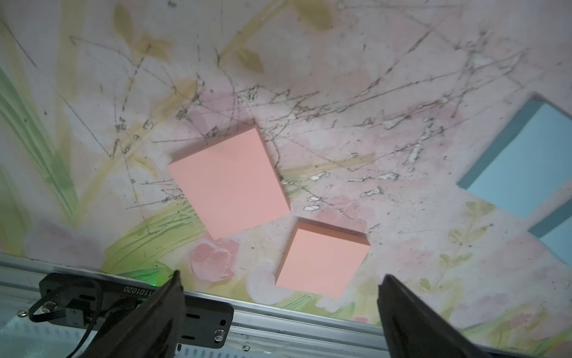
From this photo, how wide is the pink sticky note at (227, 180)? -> Approx. 7.7 cm
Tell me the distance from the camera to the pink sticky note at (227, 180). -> Approx. 16.3 cm
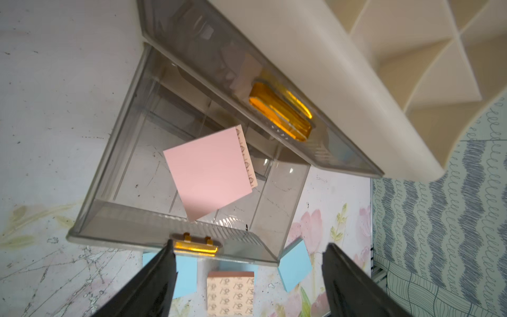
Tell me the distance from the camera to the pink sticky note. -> Approx. 18.5 cm
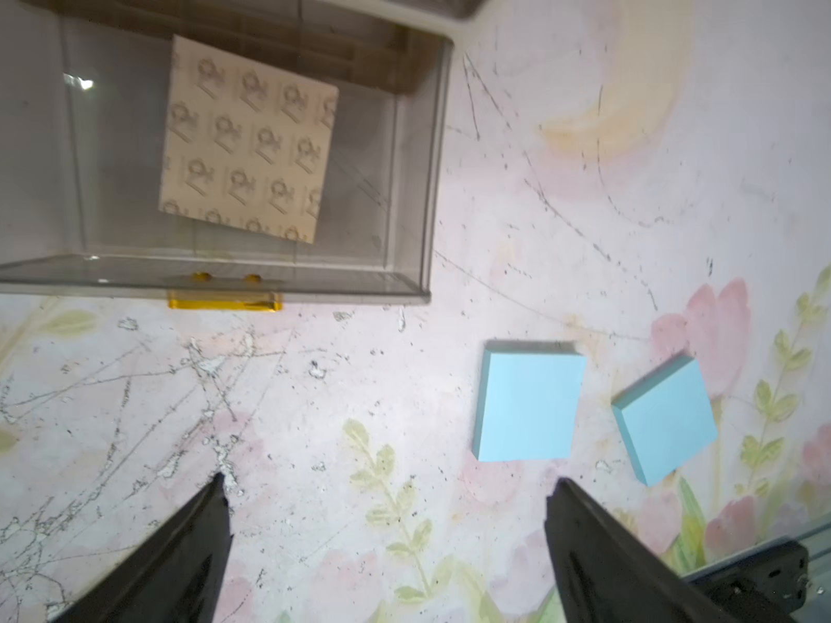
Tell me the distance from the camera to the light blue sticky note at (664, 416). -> Approx. 28.5 cm
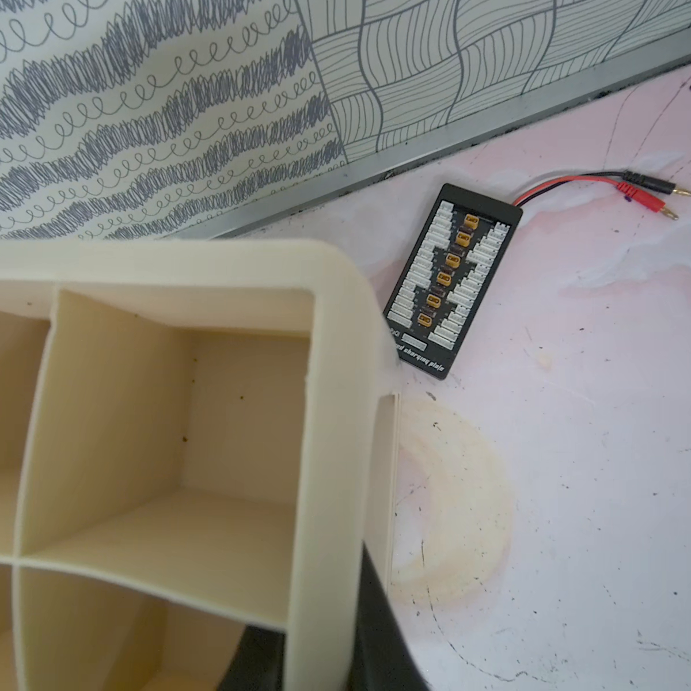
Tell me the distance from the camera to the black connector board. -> Approx. 31.9 cm
